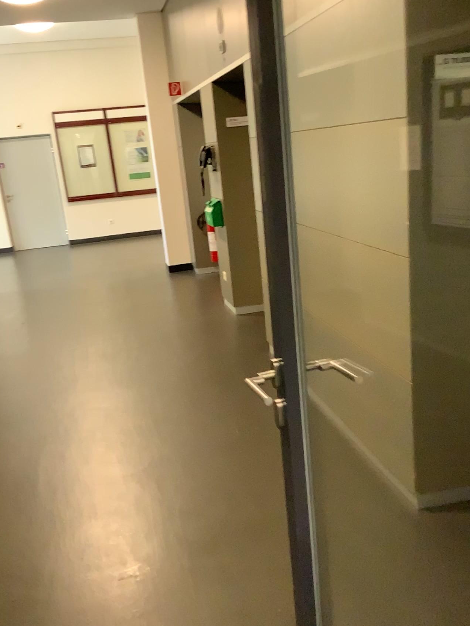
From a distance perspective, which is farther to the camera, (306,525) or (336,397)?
(336,397)

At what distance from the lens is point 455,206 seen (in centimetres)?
220

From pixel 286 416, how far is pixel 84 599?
1.33 metres

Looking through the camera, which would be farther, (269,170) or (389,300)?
(389,300)

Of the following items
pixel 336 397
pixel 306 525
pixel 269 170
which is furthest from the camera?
pixel 336 397

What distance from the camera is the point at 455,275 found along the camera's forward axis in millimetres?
2270

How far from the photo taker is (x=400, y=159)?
84.9 inches

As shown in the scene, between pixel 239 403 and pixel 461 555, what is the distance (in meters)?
1.72

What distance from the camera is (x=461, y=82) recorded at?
6.83 feet

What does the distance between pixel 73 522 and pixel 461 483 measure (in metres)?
1.70

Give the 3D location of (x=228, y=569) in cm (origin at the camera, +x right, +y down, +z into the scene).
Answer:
(-2, 98, 228)

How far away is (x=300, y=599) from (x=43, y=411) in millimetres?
2715

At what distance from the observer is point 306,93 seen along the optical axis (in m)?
2.81

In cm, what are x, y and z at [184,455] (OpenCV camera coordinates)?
(-27, 75, 313)

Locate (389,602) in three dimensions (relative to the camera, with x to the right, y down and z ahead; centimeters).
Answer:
(53, 99, 205)

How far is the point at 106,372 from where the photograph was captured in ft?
14.4

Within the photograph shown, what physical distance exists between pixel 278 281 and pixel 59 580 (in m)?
1.68

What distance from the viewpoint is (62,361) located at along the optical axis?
4.70m

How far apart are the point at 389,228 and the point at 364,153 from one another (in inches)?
12.8

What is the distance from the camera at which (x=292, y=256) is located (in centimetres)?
127

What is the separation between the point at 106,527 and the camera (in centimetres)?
259

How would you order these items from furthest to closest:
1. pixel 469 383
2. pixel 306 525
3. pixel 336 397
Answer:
pixel 336 397
pixel 469 383
pixel 306 525

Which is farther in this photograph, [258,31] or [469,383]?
[469,383]
